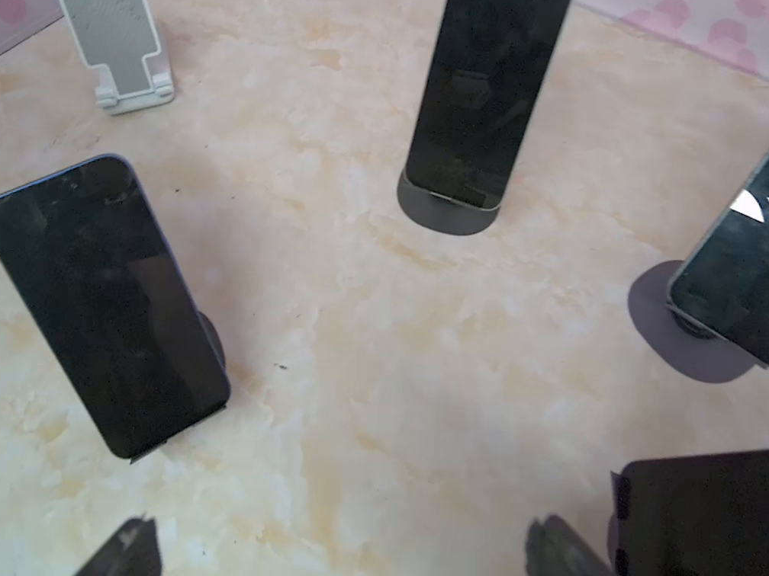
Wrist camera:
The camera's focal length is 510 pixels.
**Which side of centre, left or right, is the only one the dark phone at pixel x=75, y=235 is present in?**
left

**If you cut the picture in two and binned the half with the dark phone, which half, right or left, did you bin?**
left

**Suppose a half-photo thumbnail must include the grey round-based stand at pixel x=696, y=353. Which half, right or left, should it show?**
right

